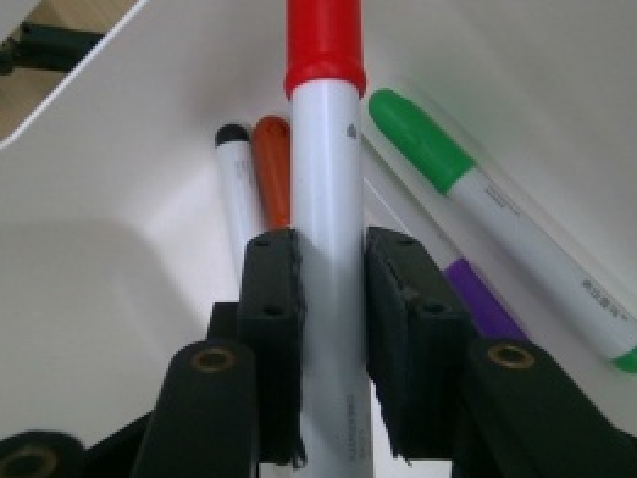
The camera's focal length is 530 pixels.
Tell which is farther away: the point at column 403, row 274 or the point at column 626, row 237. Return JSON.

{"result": "point at column 626, row 237"}

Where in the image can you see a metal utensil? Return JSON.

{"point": null}

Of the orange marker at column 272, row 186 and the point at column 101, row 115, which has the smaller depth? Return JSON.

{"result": "point at column 101, row 115"}

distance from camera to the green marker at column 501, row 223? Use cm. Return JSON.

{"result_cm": 19.2}

